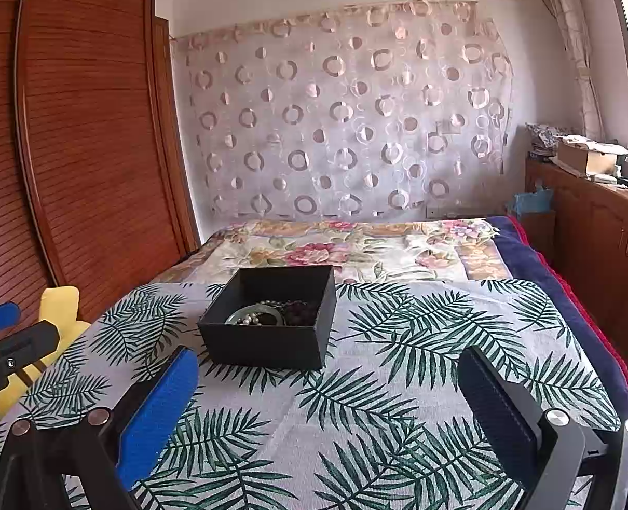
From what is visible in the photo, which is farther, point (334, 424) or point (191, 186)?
point (191, 186)

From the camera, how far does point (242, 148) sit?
2.149 m

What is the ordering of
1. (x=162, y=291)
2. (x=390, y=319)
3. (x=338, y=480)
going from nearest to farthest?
(x=338, y=480)
(x=390, y=319)
(x=162, y=291)

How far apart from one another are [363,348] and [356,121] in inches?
74.59

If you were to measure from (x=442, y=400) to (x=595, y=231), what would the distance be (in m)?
1.488

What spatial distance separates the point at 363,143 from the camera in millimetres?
1991

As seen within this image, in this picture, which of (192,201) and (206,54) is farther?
(192,201)

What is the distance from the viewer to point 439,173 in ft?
6.418

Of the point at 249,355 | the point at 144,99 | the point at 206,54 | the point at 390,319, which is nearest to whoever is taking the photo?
the point at 249,355

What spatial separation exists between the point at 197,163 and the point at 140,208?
1.205 metres

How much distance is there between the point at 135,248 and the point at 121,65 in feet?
2.483

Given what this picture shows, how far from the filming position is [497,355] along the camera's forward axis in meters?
0.275

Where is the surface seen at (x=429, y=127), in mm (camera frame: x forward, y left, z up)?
(1854, -737, 829)

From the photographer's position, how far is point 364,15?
1630mm

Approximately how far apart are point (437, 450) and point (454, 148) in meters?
2.043

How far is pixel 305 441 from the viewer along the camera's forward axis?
0.228m

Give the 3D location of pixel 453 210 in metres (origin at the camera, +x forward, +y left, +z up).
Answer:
(2.030, -0.950, 0.309)

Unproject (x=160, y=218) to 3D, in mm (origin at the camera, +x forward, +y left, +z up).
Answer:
(1286, 676, 161)

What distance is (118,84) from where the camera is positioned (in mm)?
944

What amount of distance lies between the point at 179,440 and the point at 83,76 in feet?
3.843

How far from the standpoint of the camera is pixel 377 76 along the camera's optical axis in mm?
1788

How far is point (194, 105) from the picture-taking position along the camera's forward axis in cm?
206.3

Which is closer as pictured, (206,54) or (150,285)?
(150,285)
